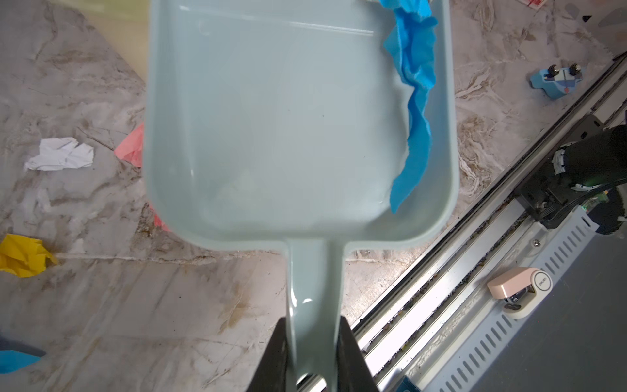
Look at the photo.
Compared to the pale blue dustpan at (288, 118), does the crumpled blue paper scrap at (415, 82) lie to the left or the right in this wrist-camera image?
right
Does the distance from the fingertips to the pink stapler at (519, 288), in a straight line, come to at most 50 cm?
Yep.
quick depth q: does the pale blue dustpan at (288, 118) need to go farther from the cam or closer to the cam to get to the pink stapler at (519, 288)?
farther
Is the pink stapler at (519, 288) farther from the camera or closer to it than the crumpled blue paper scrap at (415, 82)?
farther
